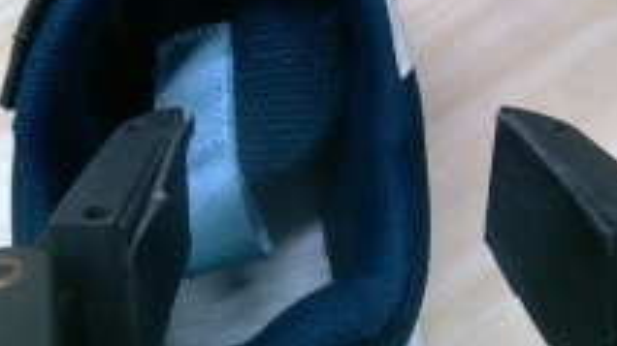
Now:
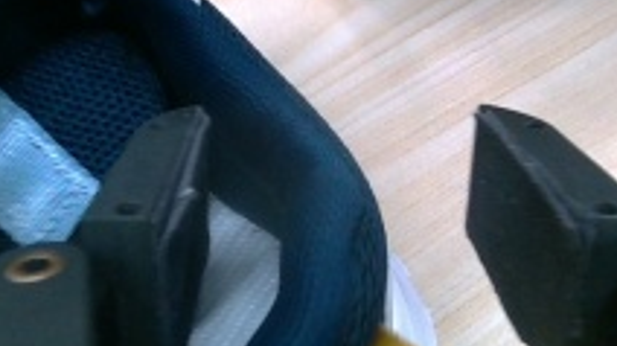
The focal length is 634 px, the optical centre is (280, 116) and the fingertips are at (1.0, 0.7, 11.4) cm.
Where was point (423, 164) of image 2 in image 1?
[538, 77]
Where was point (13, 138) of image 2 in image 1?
[211, 73]
